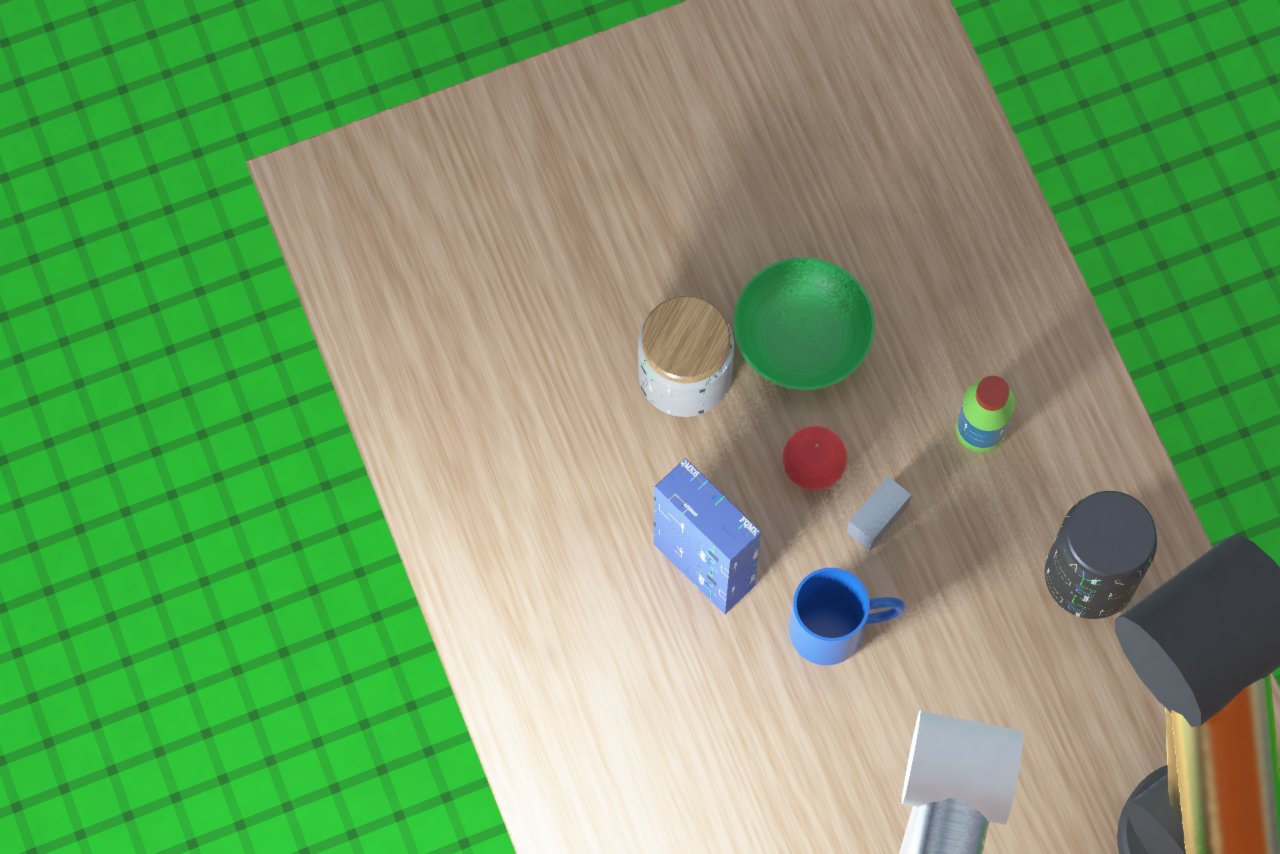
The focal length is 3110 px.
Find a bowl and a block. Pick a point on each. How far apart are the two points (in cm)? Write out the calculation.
Bowl: at (804, 323), depth ≈ 299.0 cm
Block: at (878, 513), depth ≈ 289.5 cm
Gap in the image plane ≈ 19.1 cm
Depth gap = 299.0 - 289.5 = 9.5 cm
Distance = √(gap in the image plane² + depth gap²) = √(19.1² + 9.5²) = 21.3 cm
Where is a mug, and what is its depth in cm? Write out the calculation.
Position in the image: (834, 615)
Edges: (816, 663), (860, 581)
Apparent span = √((860 - 816)² + (663 - 581)²) = 93 px
True span ≈ 8.8 cm
Depth = focal length · true span / apparent span = 3110 · 8.8 / 93 = 294.3 cm
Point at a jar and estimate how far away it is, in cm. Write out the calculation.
Position in the image: (685, 356)
Edges: (638, 356), (732, 356)
Apparent span = 732 - 638 = 94 px
True span ≈ 8.7 cm
Depth = focal length · true span / apparent span = 3110 · 8.7 / 94 = 287.8 cm
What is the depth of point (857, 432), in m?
2.959
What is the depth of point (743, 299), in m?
2.970
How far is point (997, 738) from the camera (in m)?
2.234
